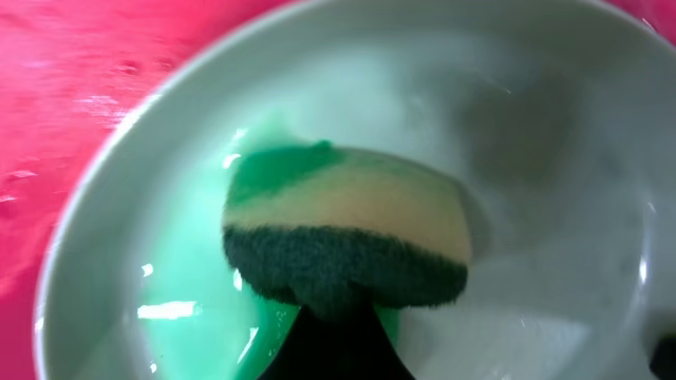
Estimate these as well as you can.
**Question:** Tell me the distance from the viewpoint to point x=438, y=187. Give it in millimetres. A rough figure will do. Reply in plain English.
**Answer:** Roughly 97 mm from the viewpoint.

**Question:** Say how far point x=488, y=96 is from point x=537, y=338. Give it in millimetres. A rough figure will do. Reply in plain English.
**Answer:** About 85 mm, straight-line.

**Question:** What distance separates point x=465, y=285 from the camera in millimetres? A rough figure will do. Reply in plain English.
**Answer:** Estimated at 108 mm.

